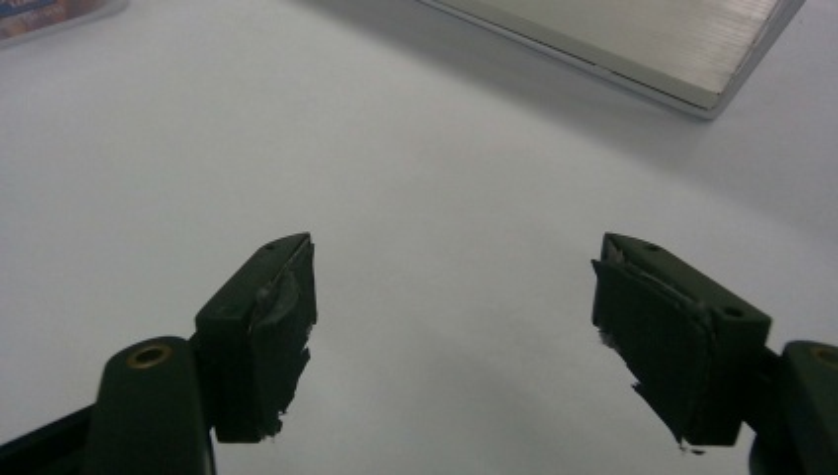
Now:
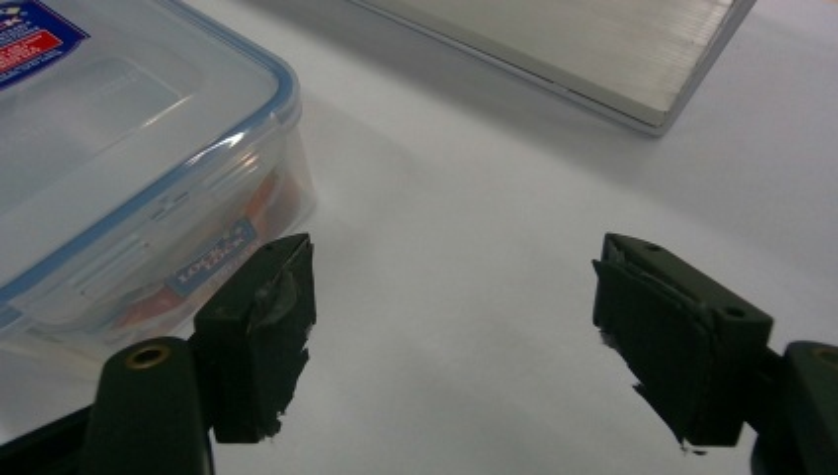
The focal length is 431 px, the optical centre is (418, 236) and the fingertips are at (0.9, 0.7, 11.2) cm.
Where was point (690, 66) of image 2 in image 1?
[747, 43]
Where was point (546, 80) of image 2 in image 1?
[588, 62]
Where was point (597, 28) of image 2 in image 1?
[643, 6]
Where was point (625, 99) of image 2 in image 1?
[673, 80]
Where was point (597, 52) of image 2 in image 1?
[643, 31]
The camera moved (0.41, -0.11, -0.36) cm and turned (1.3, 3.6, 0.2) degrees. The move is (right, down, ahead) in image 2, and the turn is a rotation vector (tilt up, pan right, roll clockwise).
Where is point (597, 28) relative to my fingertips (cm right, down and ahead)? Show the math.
In image 1: (643, 6)
Lens distortion: small
Without the rotation = (643, 6) rotated by (-1.3, -3.6, -0.2) degrees = (607, 24)
Shift in x = 607 − 597 = 10 px
Pixels from centre = 607 − 418 = 189 px
Depth = (focal length × move right − pixels from centre × move ahead) / shift = (431 × 0.41 − 189 × (-0.36)) / 10 = (176.71 − (-68.04)) / 10 = 244.75 / 10 = 24.5 cm
Right of the camera = (x − centre x) × depth / focal length = (597 − 418) × 24.5 / 431 = 10.2 cm
Down from the camera = (y − centre y) × depth / focal length = (28 − 236) × 24.5 / 431 = -11.8 cm
Offset = (right, down, depth) − fingertips = (10.2, -11.8, 24.5) − (0.9, 0.7, 11.2) = (9.3, -12.5, 13.3) cm
Between the fingers? no
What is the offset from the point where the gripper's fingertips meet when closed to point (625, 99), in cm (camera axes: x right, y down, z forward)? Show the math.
In image 1: (673, 80)
Lens distortion: small, but there's too little parallax to triangulate reliably
Depth ≈ 22.2 cm
Right of the camera = (x − centre x) × depth / focal length = (625 − 418) × 22.2 / 431 = 10.7 cm
Down from the camera = (y − centre y) × depth / focal length = (99 − 236) × 22.2 / 431 = -7.1 cm
Offset = (right, down, depth) − fingertips = (10.7, -7.1, 22.2) − (0.9, 0.7, 11.2) = (9.8, -7.8, 11.0) cm
Between the fingers? no
